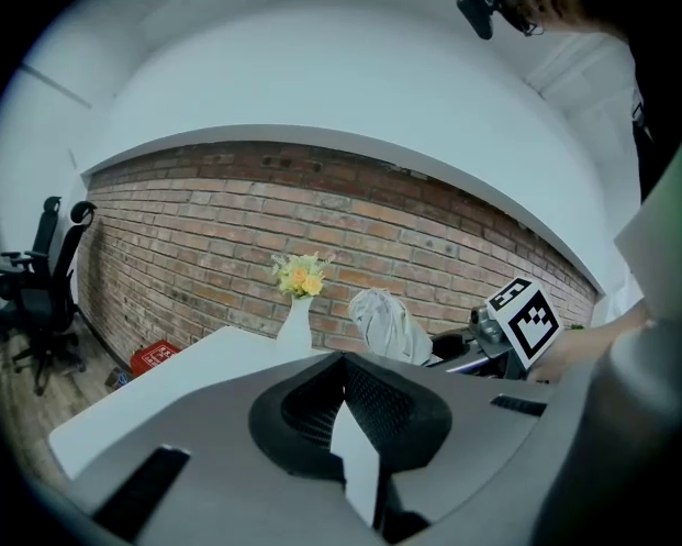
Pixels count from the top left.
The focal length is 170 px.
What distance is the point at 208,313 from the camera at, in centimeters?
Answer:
Close to 53.3 centimeters.
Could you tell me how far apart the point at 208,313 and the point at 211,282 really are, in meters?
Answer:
roughly 0.124 meters
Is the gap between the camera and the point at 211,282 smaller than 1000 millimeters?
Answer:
yes
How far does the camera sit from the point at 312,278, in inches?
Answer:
Estimated at 14.4 inches.
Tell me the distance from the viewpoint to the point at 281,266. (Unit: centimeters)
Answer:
Looks like 44.6 centimeters.
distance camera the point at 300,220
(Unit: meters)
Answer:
I'd say 0.531 meters.
